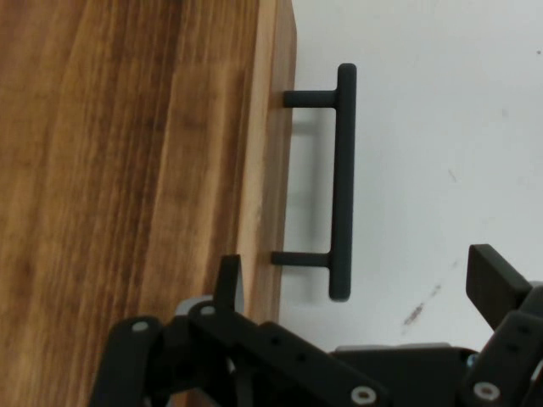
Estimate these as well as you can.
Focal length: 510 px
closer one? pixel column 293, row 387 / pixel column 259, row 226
pixel column 293, row 387
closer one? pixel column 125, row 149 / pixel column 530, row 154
pixel column 125, row 149
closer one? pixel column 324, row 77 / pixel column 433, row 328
pixel column 433, row 328
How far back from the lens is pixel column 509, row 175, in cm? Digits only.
40.7
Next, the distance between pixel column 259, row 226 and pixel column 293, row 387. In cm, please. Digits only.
20.8
